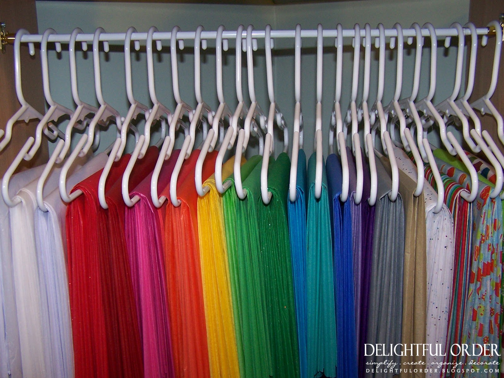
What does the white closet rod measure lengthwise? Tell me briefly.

close to 55.2 cm

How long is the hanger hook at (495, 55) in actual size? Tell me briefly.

Around 9.2 cm long.

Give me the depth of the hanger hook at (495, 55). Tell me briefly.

Maybe 73.5 cm.

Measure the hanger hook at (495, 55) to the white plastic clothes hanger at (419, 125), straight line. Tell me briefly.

Roughly 13.5 cm in a straight line.

